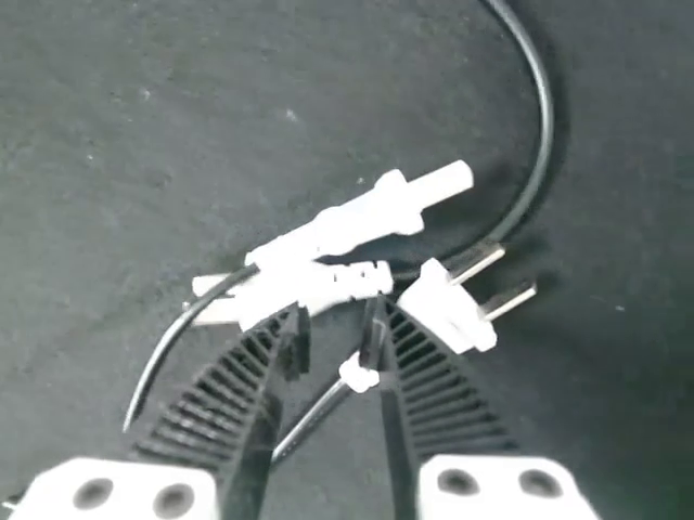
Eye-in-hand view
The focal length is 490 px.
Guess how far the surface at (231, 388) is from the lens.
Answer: The camera is separated from the surface at (231, 388) by 93 mm.
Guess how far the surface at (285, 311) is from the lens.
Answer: The camera is separated from the surface at (285, 311) by 116 mm.
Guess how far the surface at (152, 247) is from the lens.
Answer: The camera is separated from the surface at (152, 247) by 143 mm.
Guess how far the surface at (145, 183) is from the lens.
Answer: The camera is separated from the surface at (145, 183) by 140 mm.
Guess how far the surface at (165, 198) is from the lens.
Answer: The camera is separated from the surface at (165, 198) by 140 mm.
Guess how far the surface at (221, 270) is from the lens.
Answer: The camera is separated from the surface at (221, 270) by 144 mm.
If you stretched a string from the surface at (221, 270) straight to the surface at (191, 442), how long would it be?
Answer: From the surface at (221, 270) to the surface at (191, 442) it is 68 mm.
